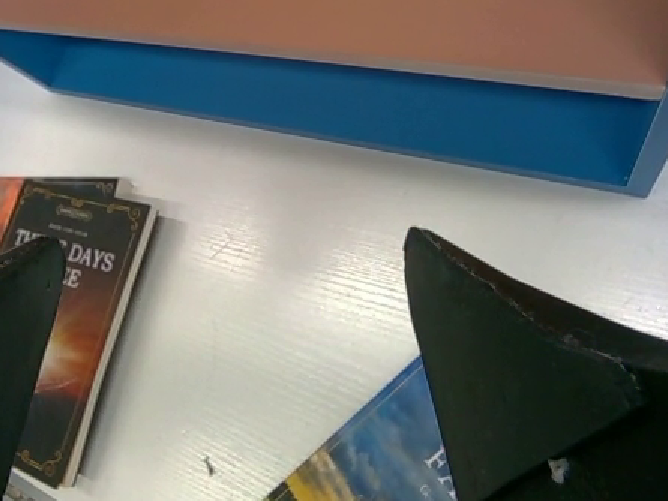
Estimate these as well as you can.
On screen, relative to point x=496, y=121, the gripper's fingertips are lower.
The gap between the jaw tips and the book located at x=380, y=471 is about 26cm.
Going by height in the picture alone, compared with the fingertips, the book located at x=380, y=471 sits lower.
